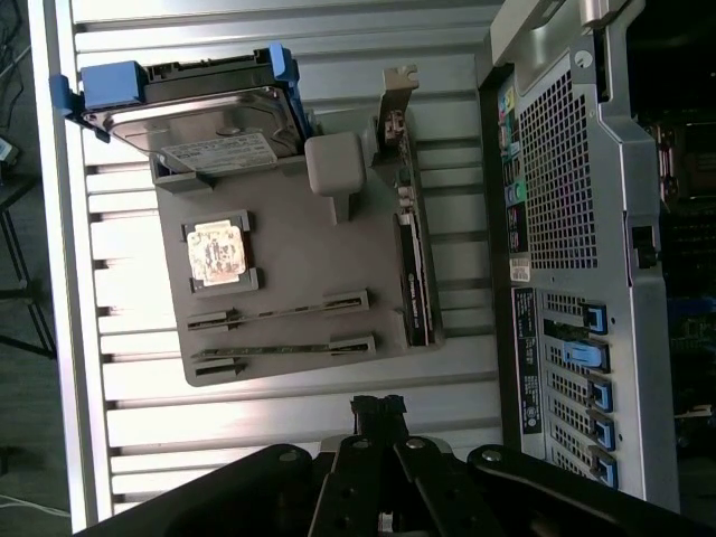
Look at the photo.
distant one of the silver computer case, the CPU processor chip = the CPU processor chip
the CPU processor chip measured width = 4 centimeters
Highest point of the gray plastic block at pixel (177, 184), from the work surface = 5 centimeters
